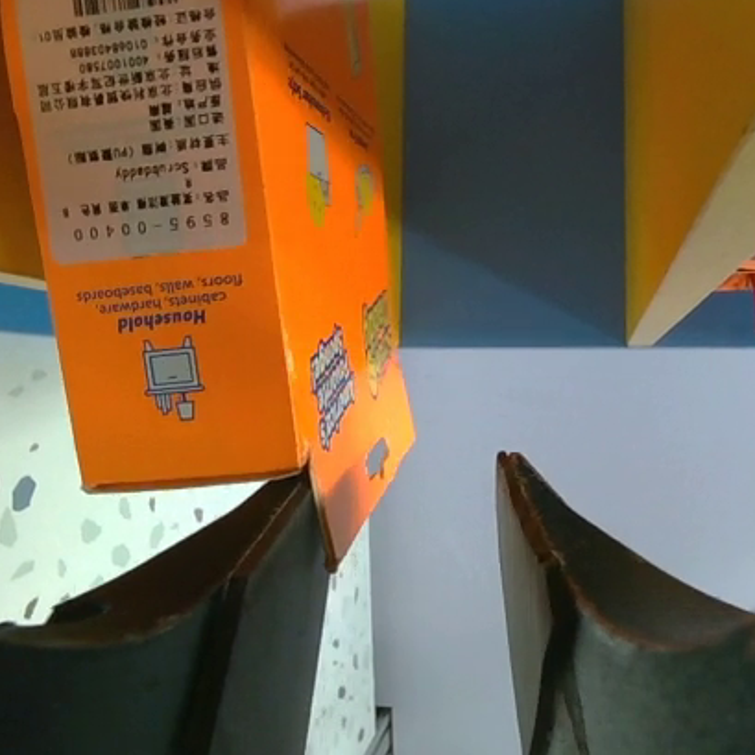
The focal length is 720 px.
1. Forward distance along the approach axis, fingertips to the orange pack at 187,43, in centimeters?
~2.9 centimeters.
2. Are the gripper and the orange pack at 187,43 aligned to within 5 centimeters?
No.
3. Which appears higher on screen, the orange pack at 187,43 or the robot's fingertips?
The orange pack at 187,43.
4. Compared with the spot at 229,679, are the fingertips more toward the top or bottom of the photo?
Top.
